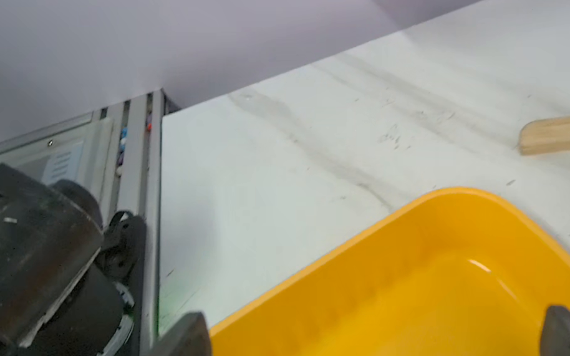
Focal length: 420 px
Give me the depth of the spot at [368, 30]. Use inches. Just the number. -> 23.2
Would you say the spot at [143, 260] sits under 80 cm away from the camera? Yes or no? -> Yes.
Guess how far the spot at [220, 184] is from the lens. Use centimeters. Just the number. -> 45.5
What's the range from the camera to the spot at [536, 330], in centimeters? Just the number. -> 27.0
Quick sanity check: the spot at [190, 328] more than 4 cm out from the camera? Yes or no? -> Yes.
